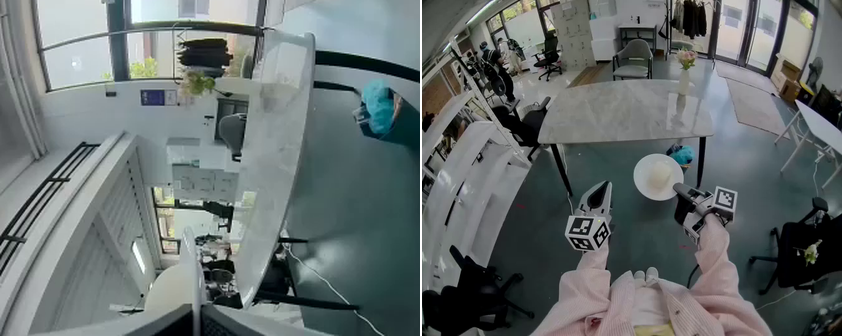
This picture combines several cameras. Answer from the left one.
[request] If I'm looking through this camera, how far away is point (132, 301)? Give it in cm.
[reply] 389 cm
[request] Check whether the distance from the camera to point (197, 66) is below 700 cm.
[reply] yep
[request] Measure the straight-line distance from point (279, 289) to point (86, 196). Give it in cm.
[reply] 261 cm
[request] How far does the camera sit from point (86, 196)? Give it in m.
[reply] 2.22 m
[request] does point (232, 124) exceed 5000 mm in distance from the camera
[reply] nope
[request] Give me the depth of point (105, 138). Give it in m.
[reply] 3.92 m
